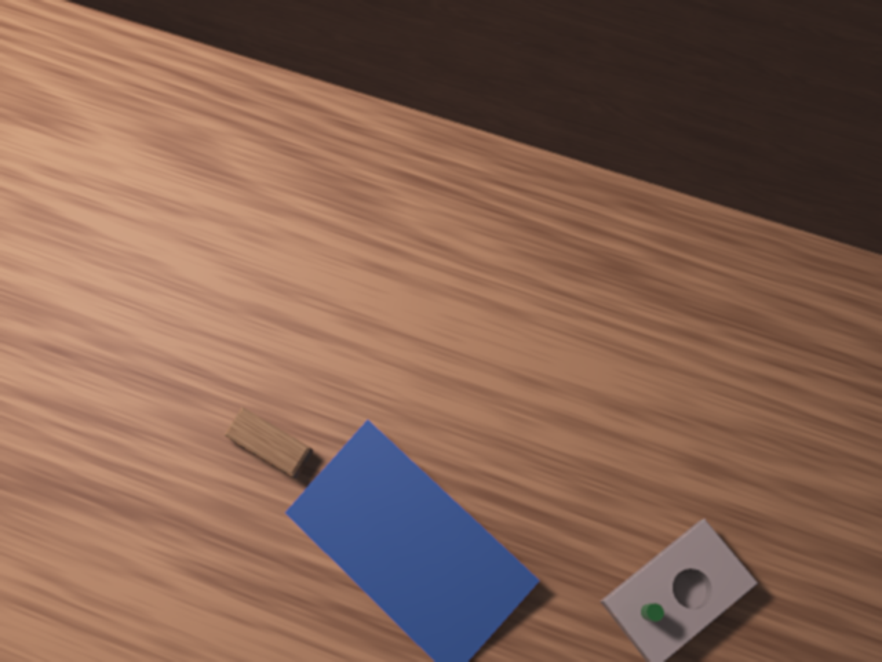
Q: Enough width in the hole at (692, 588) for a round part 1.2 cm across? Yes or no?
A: Yes.
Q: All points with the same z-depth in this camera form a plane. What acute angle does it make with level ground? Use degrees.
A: 17
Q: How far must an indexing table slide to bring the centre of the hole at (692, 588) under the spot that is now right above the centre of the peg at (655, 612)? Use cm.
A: 2.3
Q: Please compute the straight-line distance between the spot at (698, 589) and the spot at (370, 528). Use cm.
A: 16.1
